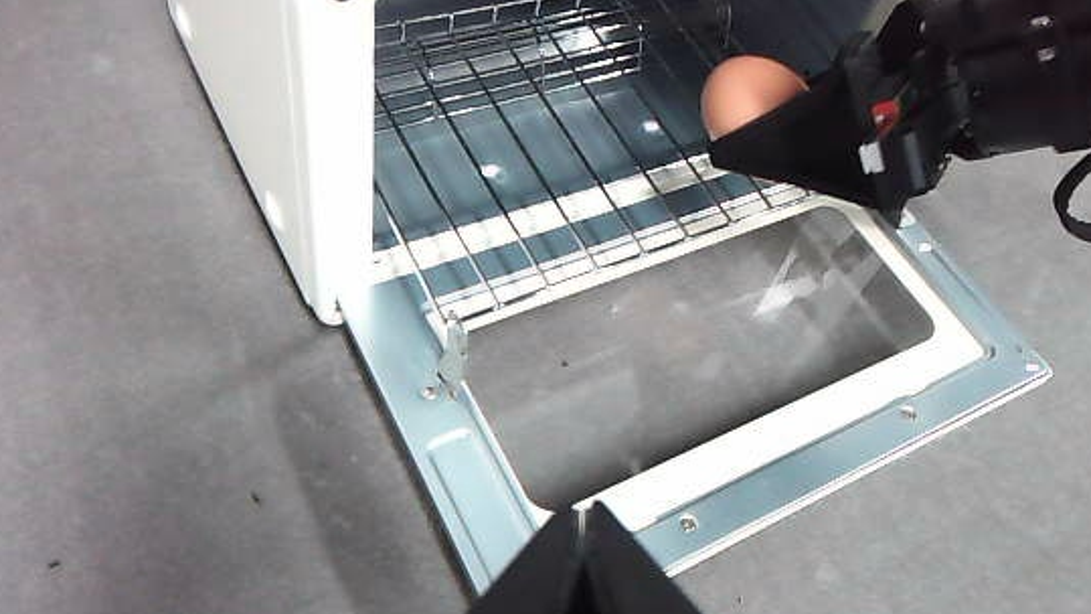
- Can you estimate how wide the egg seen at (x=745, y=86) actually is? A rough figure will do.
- Best guess: 4cm.
